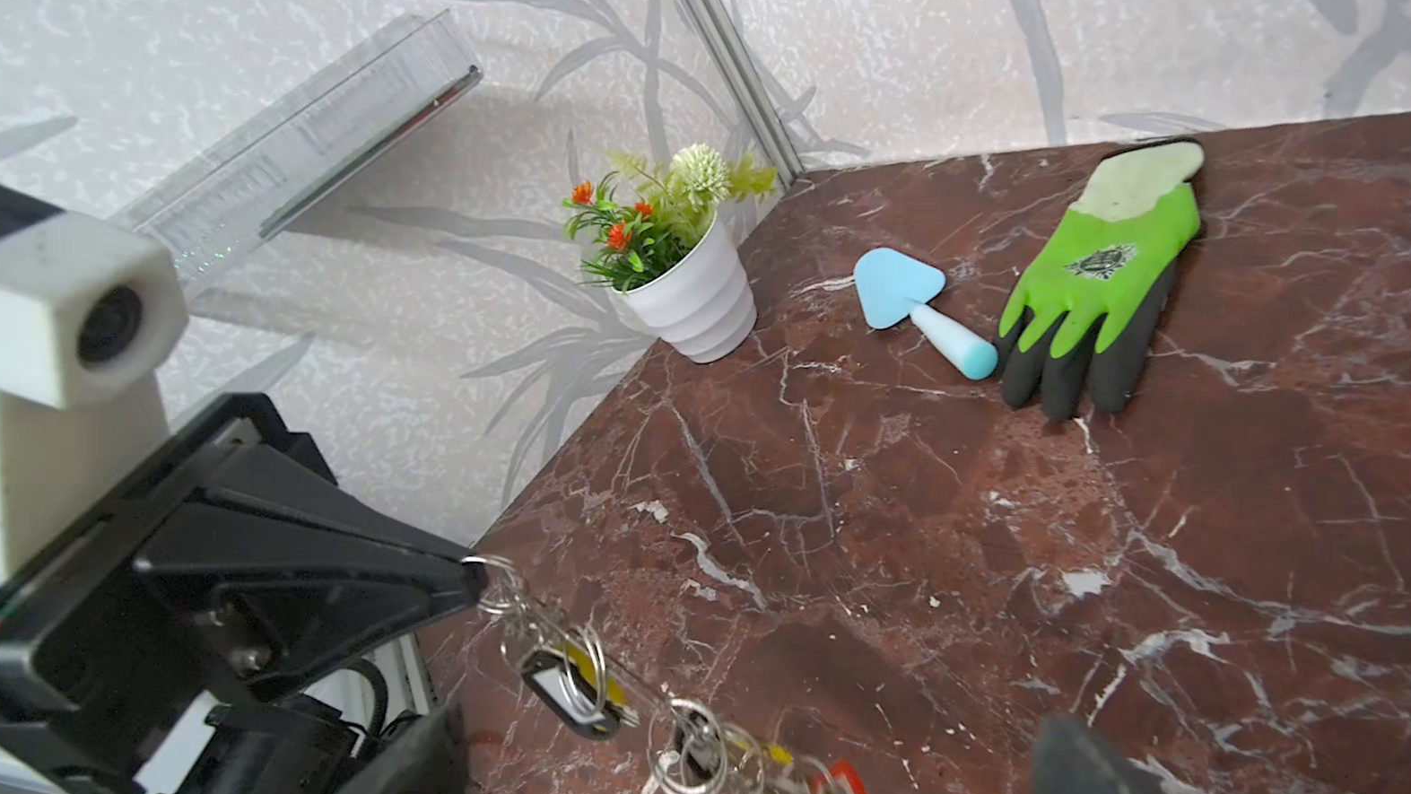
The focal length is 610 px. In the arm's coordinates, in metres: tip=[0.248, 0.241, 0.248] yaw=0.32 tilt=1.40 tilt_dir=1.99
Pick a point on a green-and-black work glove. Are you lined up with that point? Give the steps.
Green-and-black work glove: pixel (1089, 294)
Spot straight below the gripper: below the picture
Offset right in the picture ~ 0.153 m
Offset up in the picture ~ 0.314 m
Picture right, in the arm's axes = (cos(yaw), sin(yaw)) = (cos(0.32), sin(0.32)) = (0.949, 0.315)
Picture up, in the arm's axes = (-sin(yaw), cos(yaw)) = (-0.315, 0.949)
Move = offset right * picture right + offset up * picture up = 0.153 * (0.949, 0.315) + 0.314 * (-0.315, 0.949) = (0.046, 0.346) m
Goal = tip + move = (0.248, 0.241) + (0.046, 0.346) = (0.294, 0.587) m
Distance to move = sqrt(0.046**2 + 0.346**2) = 0.349 m
Lined up (within 0.02 m)? 0.349 >= 0.02, so no
